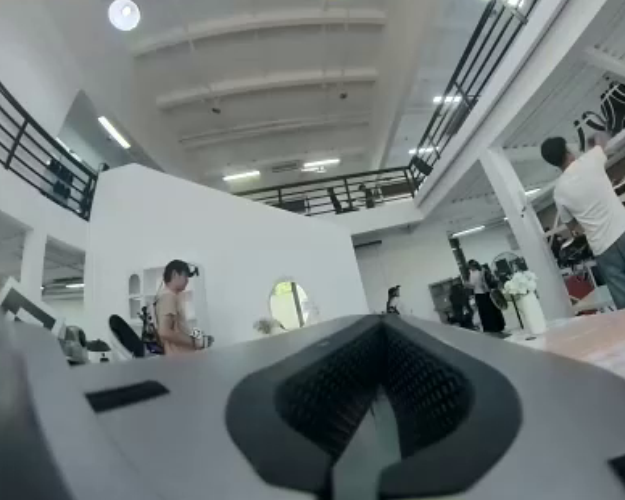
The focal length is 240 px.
Q1. Which sits closer to the camera, the surface at (521,50) or the surface at (558,229), in this frame? Tell me briefly.
A1. Should be the surface at (521,50).

Q2. In this image, which is closer: the surface at (298,215) or the surface at (245,125)? Answer in a sentence.
A2. The surface at (298,215) is closer.

Q3. Tell me the distance between the camera and the surface at (213,73). Answer in m. Tell me briefly.
A3. Around 5.03 meters.

Q4. How far does the camera sit from the surface at (271,249)? Answer in m. Answer in a sentence.
A4. It's 3.19 meters away.

Q5. Camera distance of the surface at (282,270)? Answer in m. Tell me briefly.
A5. Looks like 3.10 meters.

